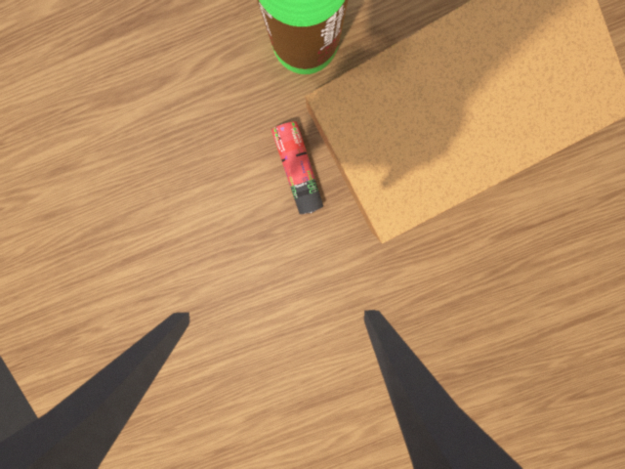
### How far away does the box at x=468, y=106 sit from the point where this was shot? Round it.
About 24 centimeters.

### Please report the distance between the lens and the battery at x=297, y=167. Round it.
About 27 centimeters.

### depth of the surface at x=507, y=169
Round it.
About 24 centimeters.

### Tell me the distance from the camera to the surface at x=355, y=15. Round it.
About 27 centimeters.

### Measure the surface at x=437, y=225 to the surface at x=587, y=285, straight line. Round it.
About 15 centimeters.

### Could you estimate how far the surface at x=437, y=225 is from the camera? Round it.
About 30 centimeters.

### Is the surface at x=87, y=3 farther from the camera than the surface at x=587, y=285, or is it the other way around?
The surface at x=587, y=285.

